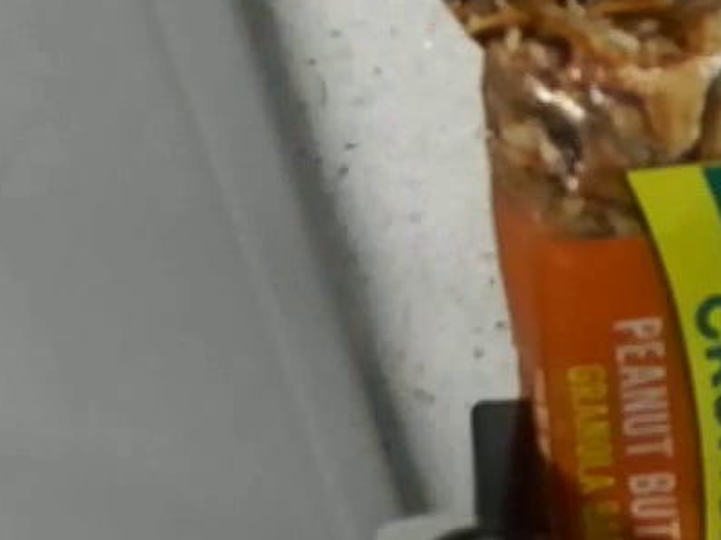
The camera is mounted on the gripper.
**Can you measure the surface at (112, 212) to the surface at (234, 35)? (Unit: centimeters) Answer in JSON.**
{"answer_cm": 4.7}

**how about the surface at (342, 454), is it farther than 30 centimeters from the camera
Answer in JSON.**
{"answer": false}

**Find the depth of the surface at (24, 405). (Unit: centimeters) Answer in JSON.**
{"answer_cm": 25.5}

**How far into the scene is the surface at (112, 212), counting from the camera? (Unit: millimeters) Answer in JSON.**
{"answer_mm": 239}

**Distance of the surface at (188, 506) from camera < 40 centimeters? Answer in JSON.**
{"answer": true}

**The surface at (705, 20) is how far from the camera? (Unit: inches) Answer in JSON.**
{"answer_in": 5.0}

